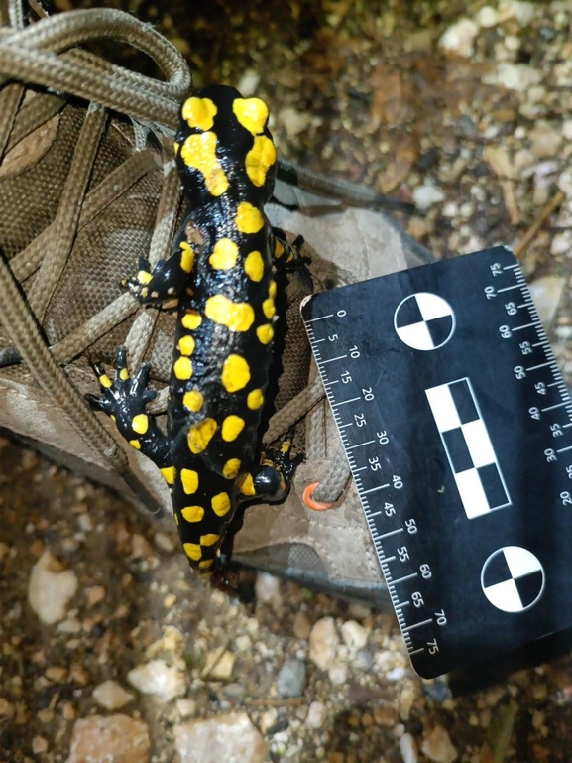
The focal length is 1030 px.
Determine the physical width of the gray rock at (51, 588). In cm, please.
1.3 cm
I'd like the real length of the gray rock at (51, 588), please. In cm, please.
1.9 cm
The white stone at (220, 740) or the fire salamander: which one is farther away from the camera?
the white stone
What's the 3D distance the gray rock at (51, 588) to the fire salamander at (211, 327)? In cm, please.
9.0 cm
